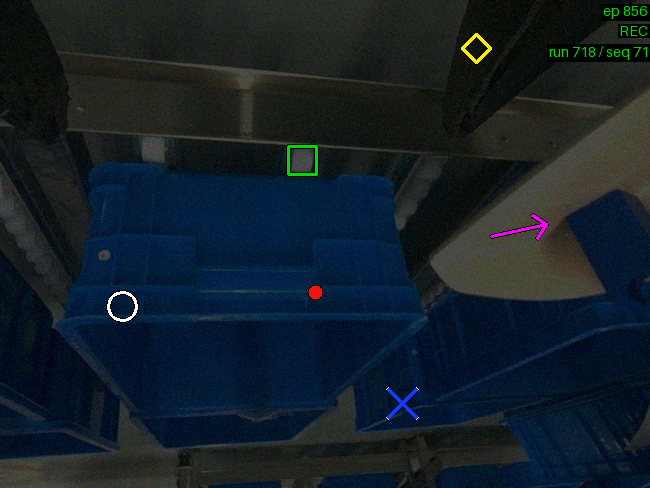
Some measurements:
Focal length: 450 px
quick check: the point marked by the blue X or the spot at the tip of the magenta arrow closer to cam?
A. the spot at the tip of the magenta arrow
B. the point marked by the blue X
A
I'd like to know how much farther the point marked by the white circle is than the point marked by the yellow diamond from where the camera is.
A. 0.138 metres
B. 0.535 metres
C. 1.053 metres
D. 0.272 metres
D
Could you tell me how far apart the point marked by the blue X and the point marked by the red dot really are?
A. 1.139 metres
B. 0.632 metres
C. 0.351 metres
B
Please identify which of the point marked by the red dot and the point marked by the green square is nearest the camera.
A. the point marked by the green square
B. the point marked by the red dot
B
